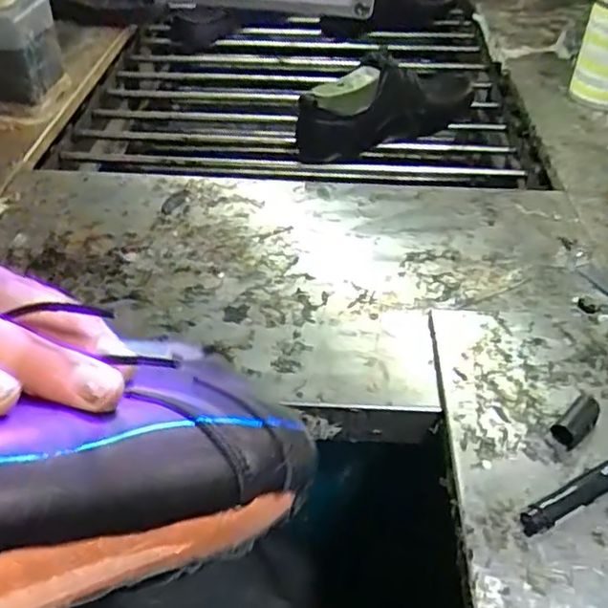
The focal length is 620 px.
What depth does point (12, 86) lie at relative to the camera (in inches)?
29.76

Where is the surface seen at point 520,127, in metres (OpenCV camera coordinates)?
(0.284, -0.231, 0.815)

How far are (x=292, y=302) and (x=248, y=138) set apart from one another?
43.0 centimetres

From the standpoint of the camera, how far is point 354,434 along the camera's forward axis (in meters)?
0.453

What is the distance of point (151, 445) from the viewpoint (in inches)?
7.41

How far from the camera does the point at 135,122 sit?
90.7cm

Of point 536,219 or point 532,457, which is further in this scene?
point 536,219

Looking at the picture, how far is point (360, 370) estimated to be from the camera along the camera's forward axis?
18.11 inches

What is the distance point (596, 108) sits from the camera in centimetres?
80.1

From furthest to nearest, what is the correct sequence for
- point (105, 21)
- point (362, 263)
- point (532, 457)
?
point (105, 21)
point (362, 263)
point (532, 457)

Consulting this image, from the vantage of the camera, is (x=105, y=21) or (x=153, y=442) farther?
(x=105, y=21)

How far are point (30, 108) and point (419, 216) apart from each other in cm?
49.5

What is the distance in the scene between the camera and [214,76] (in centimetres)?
100.6

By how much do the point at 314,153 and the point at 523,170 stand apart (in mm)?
268

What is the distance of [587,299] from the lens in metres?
0.515

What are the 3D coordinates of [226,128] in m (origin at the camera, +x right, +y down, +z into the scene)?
(-0.111, -0.251, 0.889)

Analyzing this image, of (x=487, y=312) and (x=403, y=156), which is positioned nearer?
(x=487, y=312)

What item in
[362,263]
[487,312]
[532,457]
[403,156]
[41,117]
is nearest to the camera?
[532,457]

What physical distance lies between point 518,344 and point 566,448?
0.301ft

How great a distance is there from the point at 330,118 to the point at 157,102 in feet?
1.059

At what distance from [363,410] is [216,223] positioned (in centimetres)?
25.6

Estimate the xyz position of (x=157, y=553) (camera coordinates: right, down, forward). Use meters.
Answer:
(-0.048, 0.082, 0.203)

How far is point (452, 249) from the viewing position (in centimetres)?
56.9
